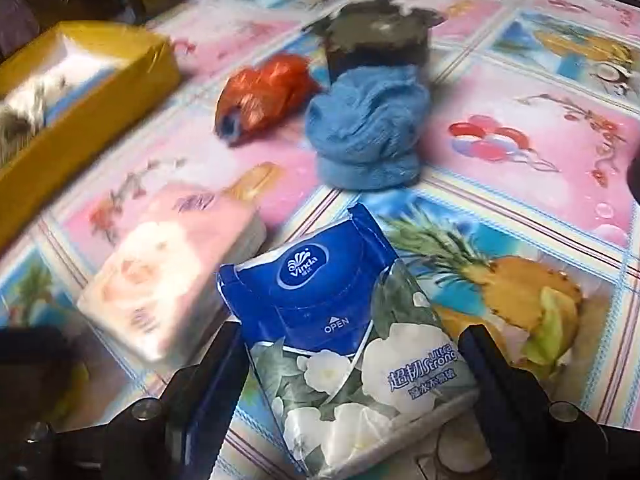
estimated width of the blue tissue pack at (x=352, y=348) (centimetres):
5.4
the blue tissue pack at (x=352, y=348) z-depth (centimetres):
10.8
